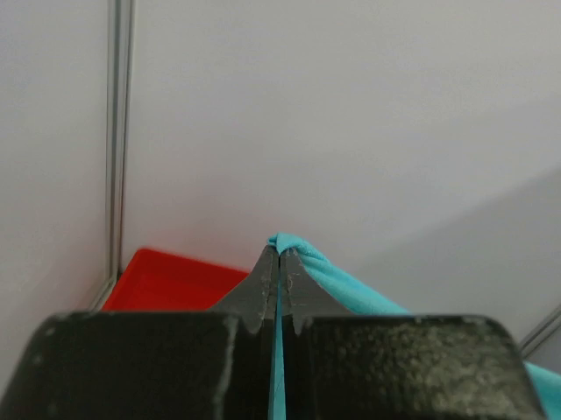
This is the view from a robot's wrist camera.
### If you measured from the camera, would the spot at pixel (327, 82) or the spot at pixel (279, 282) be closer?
The spot at pixel (279, 282)

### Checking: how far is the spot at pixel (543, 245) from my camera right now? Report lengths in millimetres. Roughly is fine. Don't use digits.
Eight hundred nineteen millimetres

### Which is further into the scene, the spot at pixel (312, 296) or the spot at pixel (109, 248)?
The spot at pixel (109, 248)

